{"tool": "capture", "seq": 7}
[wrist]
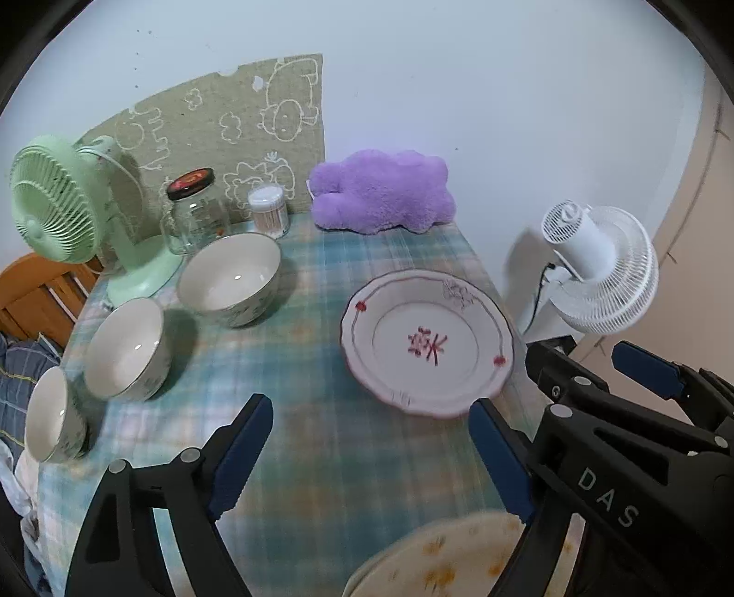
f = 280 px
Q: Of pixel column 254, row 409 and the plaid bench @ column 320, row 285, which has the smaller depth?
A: Pixel column 254, row 409
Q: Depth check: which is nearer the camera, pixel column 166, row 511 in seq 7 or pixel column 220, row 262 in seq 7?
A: Pixel column 166, row 511 in seq 7
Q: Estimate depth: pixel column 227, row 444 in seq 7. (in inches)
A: ~2.8 inches
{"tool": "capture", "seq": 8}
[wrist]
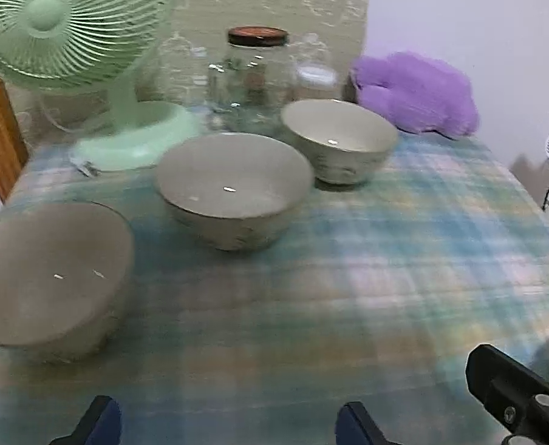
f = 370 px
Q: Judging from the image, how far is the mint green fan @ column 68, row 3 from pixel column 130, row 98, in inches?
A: ~7.5 inches
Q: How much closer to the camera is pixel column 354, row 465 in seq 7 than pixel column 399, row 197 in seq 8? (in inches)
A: 7.8 inches
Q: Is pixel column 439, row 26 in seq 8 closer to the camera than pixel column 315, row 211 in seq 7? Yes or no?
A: No
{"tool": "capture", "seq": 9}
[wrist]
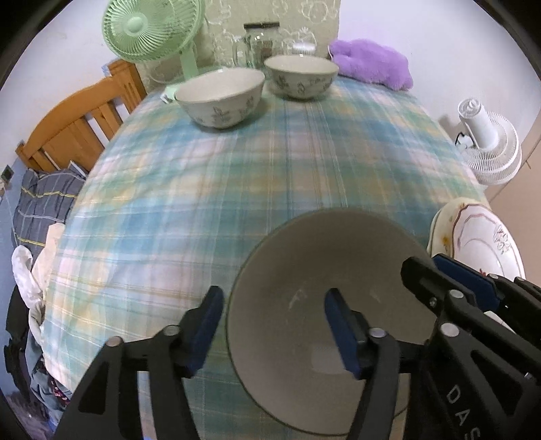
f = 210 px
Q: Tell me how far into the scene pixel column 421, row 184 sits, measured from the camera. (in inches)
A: ~8.6 inches
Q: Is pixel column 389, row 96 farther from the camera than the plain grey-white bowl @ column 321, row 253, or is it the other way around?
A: Pixel column 389, row 96
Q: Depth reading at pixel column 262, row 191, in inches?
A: ~8.4 inches
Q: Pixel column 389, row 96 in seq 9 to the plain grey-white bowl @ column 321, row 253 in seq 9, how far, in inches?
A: ~18.0 inches
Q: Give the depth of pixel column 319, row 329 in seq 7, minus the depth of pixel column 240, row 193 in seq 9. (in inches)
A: 3.9 inches
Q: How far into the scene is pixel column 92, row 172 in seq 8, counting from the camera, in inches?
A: ~16.0 inches
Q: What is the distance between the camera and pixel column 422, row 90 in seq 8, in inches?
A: ~20.4 inches
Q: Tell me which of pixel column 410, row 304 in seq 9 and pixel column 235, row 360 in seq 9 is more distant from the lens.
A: Pixel column 410, row 304 in seq 9
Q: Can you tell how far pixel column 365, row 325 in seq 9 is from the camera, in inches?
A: ~2.9 inches
